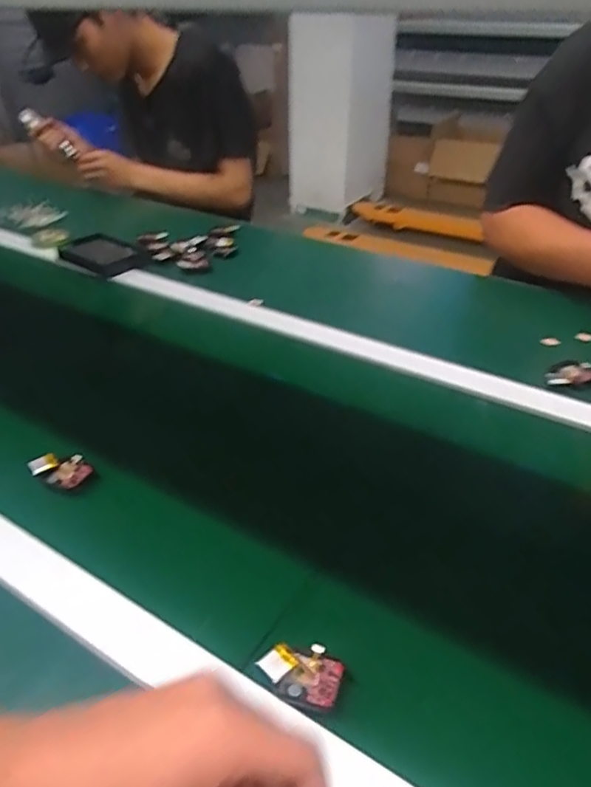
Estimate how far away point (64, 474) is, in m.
0.533
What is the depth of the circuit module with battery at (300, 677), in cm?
38.1
